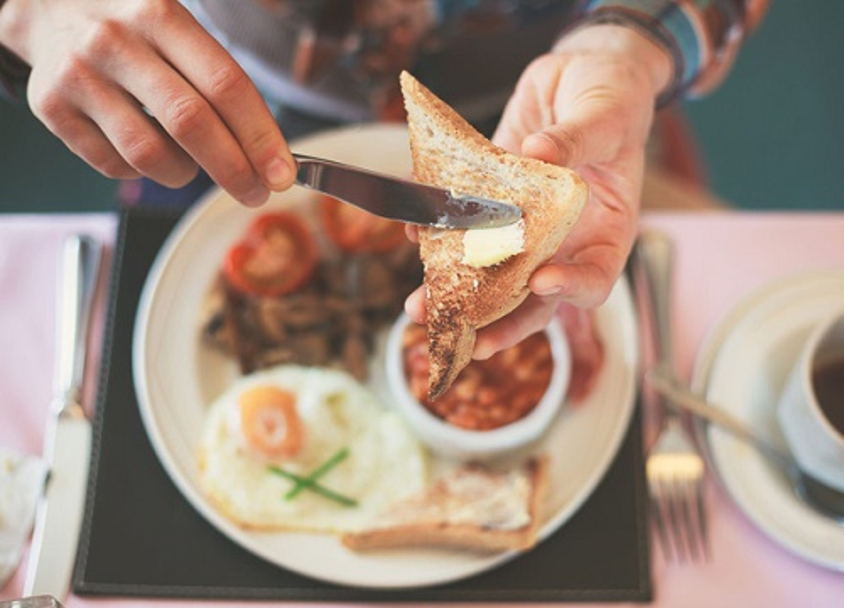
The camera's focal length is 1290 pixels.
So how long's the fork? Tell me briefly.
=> Roughly 0.174 m.
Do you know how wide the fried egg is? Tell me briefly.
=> Around 0.120 m across.
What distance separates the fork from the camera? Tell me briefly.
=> 0.678 m.
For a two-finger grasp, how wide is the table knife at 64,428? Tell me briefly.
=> roughly 0.021 m
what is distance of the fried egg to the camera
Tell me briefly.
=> Depth: 0.691 m.
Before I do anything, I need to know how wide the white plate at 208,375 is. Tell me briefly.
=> The white plate at 208,375: about 0.262 m.
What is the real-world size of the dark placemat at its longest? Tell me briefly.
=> I'd say 0.293 m.
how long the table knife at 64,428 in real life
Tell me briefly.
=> I'd put the table knife at 64,428 at 0.187 m.
